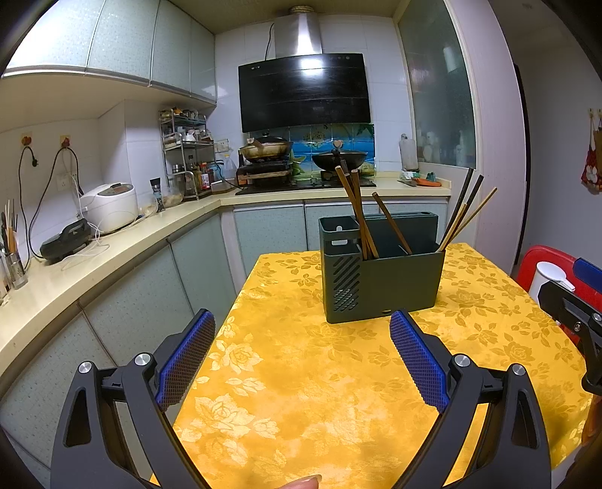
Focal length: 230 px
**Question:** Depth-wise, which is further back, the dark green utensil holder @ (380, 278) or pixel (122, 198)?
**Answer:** pixel (122, 198)

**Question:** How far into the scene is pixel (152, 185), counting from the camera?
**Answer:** 100.2 centimeters

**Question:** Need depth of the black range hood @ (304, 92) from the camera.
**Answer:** 124.3 centimeters

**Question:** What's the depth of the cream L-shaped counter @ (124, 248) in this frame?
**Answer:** 54.0 centimeters

